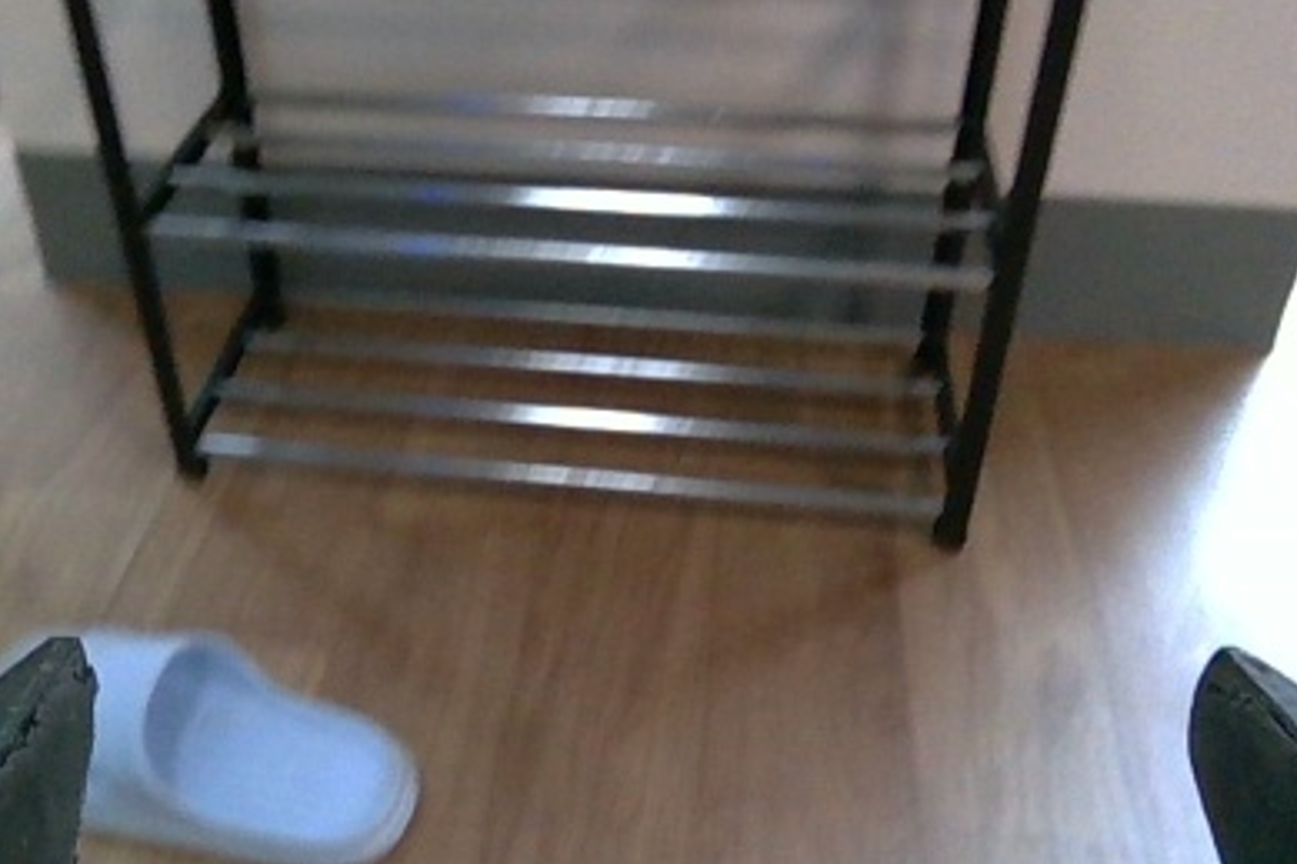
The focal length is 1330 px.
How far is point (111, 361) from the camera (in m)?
0.930
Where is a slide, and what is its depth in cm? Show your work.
Location: (248, 755)
Edges: (221, 860), (260, 667)
Size in the image = sqrt((260 - 221)^2 + (860 - 667)^2) = 197 px
Physical size: about 9.7 cm
Distance from the camera = focal length * physical size / size in the image = 1330 * 9.7 / 197 = 65.5 cm
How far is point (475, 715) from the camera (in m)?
0.695
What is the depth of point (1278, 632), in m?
0.730
